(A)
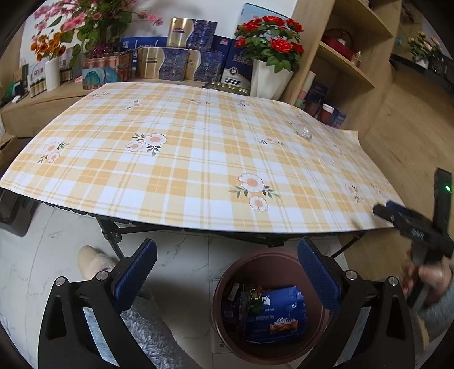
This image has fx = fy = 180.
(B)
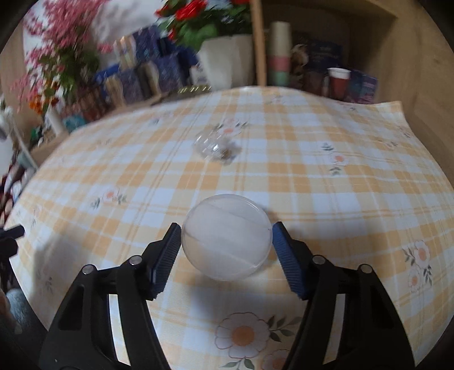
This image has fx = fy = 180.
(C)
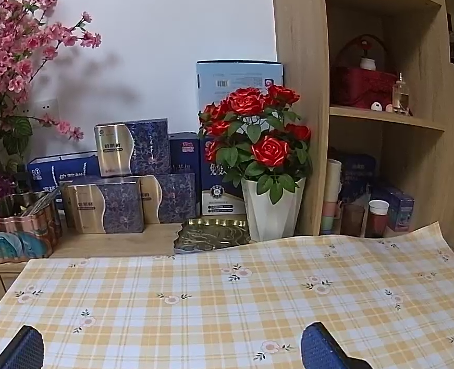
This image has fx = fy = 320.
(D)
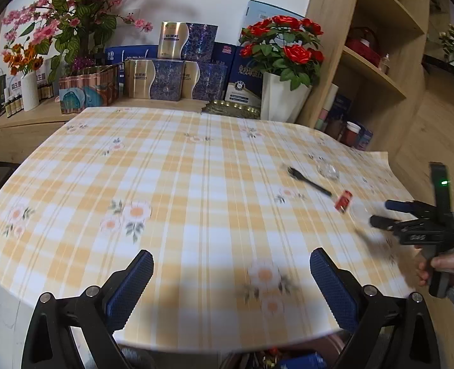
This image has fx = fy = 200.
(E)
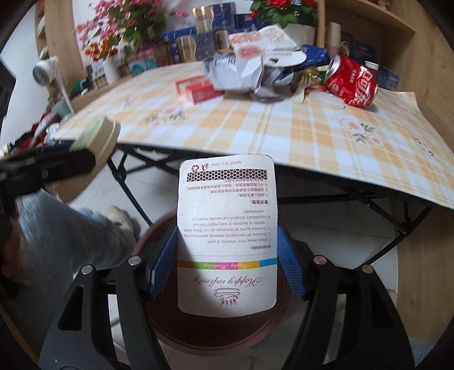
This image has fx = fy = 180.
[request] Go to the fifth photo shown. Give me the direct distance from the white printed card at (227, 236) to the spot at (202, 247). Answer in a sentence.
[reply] distance from the white printed card at (227, 236) to the spot at (202, 247) is roughly 0.7 inches
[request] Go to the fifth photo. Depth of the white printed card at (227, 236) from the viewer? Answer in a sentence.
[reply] The camera is separated from the white printed card at (227, 236) by 4.1 inches.
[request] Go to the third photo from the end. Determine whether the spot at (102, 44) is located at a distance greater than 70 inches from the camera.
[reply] no
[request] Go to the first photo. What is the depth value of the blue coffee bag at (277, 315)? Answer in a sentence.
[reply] From the lens, the blue coffee bag at (277, 315) is about 12.7 inches away.
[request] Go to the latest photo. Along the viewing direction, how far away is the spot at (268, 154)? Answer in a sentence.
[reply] The distance from the camera to the spot at (268, 154) comes out to 6.1 inches.
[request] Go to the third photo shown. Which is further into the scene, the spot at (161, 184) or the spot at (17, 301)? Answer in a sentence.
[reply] Of the spot at (161, 184) and the spot at (17, 301), the one sitting further away is the spot at (161, 184).
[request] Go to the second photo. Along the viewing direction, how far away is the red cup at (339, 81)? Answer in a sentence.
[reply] The photo places the red cup at (339, 81) at a depth of 14.2 inches.
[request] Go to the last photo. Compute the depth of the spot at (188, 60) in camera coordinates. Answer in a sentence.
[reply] In camera coordinates, the spot at (188, 60) has a depth of 30.1 inches.
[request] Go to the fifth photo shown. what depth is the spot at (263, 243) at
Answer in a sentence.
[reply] From the lens, the spot at (263, 243) is about 4.1 inches away.
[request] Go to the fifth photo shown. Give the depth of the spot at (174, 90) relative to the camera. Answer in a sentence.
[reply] The distance from the camera to the spot at (174, 90) is 12.5 inches.
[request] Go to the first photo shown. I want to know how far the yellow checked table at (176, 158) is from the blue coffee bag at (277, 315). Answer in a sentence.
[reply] The 3D distance between the yellow checked table at (176, 158) and the blue coffee bag at (277, 315) comes to 15.8 inches.
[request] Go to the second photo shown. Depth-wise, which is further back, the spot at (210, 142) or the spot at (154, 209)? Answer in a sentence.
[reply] Checking the spot at (210, 142) against the spot at (154, 209), the farther from the camera turns out to be the spot at (210, 142).
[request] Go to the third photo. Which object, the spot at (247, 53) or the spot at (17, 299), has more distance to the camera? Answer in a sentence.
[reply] For the spot at (247, 53) versus the spot at (17, 299), the deeper object is the spot at (247, 53).
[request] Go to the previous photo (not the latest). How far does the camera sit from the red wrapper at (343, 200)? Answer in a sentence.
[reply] The distance from the camera to the red wrapper at (343, 200) is 13.2 inches.
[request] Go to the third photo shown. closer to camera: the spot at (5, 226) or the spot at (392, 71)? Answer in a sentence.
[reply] Out of the spot at (5, 226) and the spot at (392, 71), closest to the camera is the spot at (5, 226).
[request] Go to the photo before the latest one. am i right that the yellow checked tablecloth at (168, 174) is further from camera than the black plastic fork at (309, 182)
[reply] no
